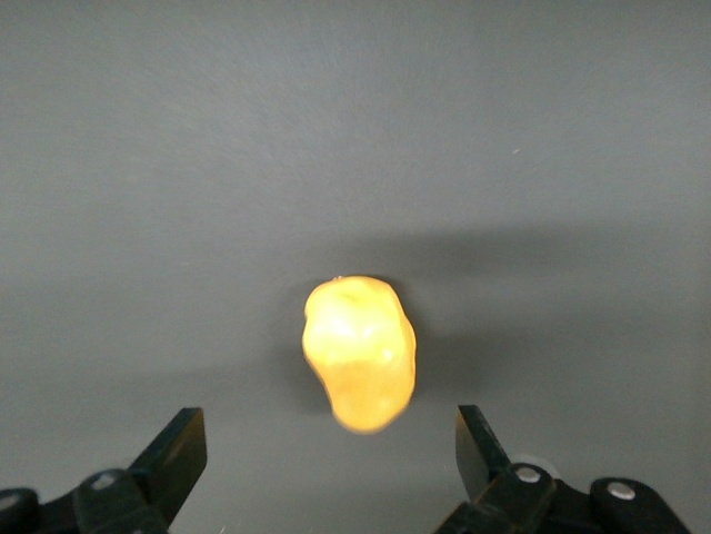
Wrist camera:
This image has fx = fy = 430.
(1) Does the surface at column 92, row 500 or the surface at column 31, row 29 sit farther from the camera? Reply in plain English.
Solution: It would be the surface at column 31, row 29.
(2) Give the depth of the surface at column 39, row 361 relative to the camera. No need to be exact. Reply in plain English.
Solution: Estimated at 27 cm.
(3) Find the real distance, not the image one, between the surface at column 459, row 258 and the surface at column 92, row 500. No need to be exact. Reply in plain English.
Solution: I get 21 cm.
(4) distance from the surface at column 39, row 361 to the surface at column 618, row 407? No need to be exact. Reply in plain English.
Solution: Best guess: 37 cm.
